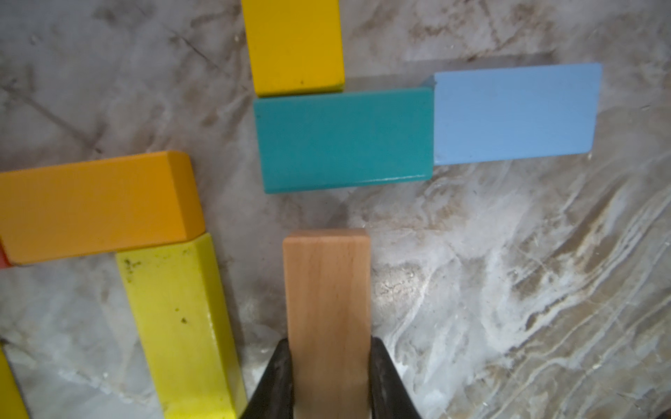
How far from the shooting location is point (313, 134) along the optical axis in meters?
0.078

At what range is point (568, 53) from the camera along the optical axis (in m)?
0.094

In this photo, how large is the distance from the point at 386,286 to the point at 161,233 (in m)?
0.090

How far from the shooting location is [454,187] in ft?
0.328

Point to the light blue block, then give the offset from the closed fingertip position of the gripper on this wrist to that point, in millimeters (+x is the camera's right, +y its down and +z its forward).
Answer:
[516,114], offset (64, -84, -13)

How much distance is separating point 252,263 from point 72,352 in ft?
0.287

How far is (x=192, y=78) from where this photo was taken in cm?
8.6

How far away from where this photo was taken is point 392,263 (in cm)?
10.5

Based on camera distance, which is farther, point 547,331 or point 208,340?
point 547,331

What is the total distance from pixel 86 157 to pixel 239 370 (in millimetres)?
101

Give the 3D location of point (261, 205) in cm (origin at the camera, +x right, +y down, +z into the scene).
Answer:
(-2.8, -0.5, 9.6)

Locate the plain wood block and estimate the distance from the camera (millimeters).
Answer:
(327, 308), 80 millimeters

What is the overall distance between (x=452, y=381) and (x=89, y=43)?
20.0cm

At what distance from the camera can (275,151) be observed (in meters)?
0.078

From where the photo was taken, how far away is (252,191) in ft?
0.311

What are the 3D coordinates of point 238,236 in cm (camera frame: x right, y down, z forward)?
(-3.9, 0.7, 9.8)

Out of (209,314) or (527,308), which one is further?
(527,308)

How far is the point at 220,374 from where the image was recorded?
93 mm
